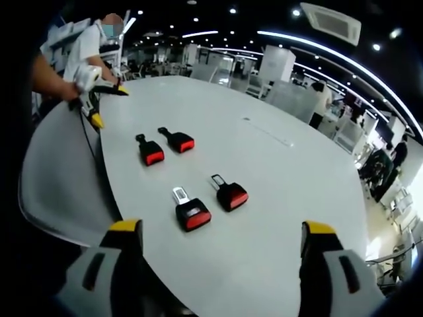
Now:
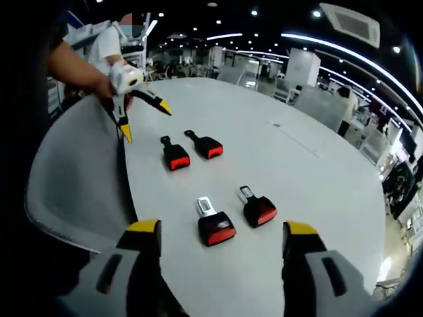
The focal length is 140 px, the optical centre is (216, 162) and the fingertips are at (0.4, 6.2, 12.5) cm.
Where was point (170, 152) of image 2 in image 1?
[146, 149]
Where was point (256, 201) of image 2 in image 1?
[228, 187]
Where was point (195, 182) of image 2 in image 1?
[171, 174]
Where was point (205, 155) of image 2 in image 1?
[178, 149]
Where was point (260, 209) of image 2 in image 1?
[232, 194]
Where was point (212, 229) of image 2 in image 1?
[189, 215]
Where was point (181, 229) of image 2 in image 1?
[161, 217]
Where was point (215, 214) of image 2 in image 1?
[190, 201]
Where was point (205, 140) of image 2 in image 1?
[177, 135]
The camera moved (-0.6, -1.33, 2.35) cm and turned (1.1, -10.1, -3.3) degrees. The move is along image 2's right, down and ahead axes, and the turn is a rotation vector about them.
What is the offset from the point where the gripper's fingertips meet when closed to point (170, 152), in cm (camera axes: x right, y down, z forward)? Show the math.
Same point in image 1: (146, 149)
Lens distortion: small
Without the rotation = (146, 149) rotated by (-1.1, 10.1, 3.3) degrees = (175, 149)
Disparity in x = 175 - 170 = 5 px, too small to triangulate
Depth ≈ 30.6 cm
Right of the camera ≈ -10.3 cm
Down from the camera ≈ -2.1 cm
From the fingertips = (right, down, depth) - fingertips = (-10.3, -2.1, 30.6) - (0.4, 6.2, 12.5) = (-10.7, -8.3, 18.1) cm
Between the fingers? no
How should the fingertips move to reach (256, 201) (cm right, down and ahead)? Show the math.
Same point in image 1: (228, 187)
Lens distortion: small
Without the rotation = (228, 187) rotated by (-1.1, 10.1, 3.3) degrees = (252, 192)
Disparity in y = 192 - 201 = -9 px, too small to triangulate
Depth ≈ 23.4 cm
Right of the camera ≈ 7.2 cm
Down from the camera ≈ 7.0 cm
From the fingertips = (right, down, depth) - fingertips = (7.2, 7.0, 23.4) - (0.4, 6.2, 12.5) = (6.8, 0.8, 10.9) cm
Between the fingers? no
